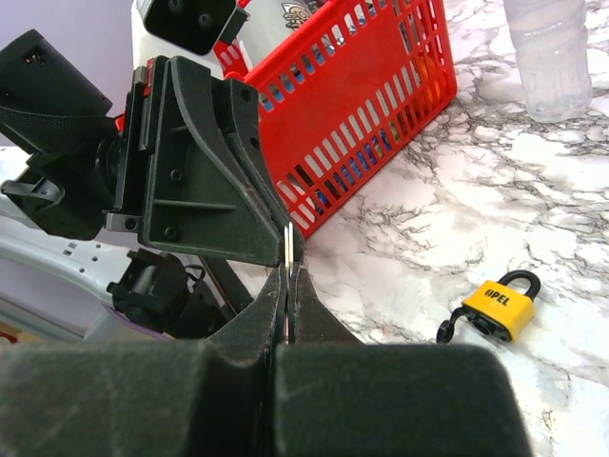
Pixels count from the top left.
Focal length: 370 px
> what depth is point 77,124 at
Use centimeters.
roughly 23 cm
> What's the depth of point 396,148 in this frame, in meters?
roughly 0.53 m
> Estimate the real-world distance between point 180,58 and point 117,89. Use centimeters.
roughly 53 cm
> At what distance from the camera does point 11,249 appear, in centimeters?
roughly 41 cm
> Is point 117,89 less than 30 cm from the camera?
no
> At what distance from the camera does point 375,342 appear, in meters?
roughly 0.38 m
